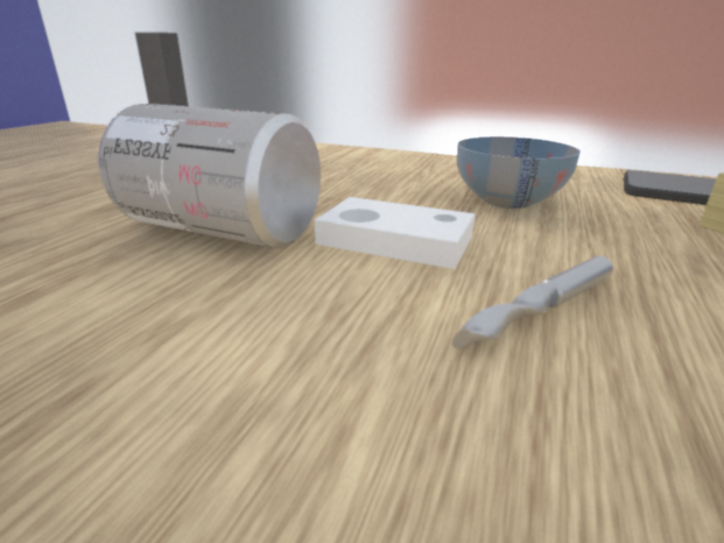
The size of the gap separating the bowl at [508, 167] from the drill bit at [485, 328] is 0.088m.
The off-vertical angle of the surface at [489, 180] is 21°.
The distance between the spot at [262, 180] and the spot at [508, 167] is 0.167m.
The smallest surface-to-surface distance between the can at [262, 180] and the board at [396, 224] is 0.009m.
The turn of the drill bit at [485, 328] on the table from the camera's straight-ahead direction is 52°.
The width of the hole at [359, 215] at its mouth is 0.025m.
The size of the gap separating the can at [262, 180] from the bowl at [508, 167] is 0.109m.
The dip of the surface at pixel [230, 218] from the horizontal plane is 71°.
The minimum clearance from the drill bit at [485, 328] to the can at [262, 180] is 0.116m.
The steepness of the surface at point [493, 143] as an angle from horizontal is 86°.
